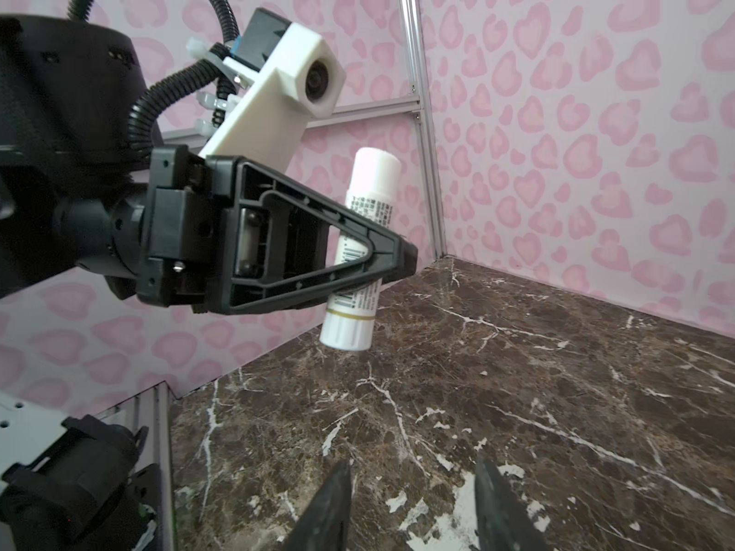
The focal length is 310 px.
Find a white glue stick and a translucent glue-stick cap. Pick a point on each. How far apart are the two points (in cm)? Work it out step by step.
White glue stick: pixel (347, 328), depth ≈ 14.5 cm
Translucent glue-stick cap: pixel (378, 167), depth ≈ 14.8 cm
Offset in the image plane ≈ 7.3 cm
Depth offset = 14.8 − 14.5 = 0.3 cm
Total distance = √(offset in the image plane² + depth offset²) = √(7.3² + 0.3²) = 7.3 cm
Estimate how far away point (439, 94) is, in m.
0.778
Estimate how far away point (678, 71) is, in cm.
43.8
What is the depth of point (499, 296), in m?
0.666
